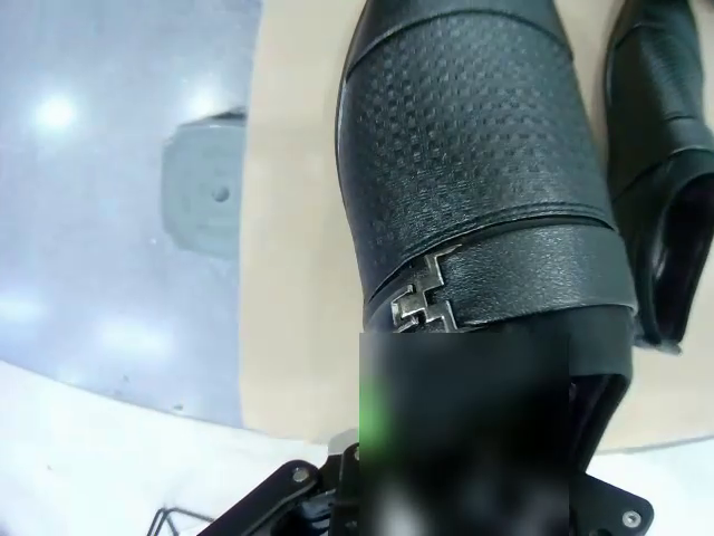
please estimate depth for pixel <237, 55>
1.021 m

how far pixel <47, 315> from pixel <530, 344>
1.867 m

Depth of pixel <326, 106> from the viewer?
0.236 m

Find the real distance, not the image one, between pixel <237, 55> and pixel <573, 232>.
1.194 m

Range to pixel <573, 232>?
0.091 m

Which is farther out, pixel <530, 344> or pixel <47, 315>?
pixel <47, 315>

